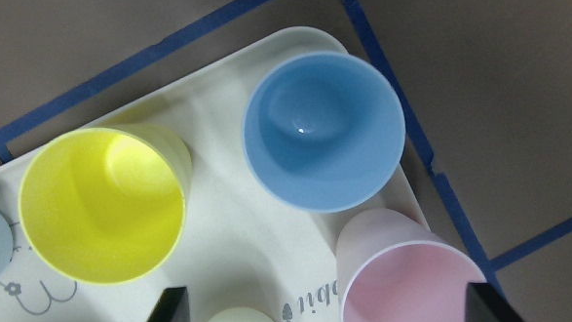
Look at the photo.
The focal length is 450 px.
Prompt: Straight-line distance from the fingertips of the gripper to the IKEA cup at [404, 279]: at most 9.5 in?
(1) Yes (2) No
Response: (1)

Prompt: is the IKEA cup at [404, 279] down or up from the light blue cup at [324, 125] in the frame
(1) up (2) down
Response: (2)

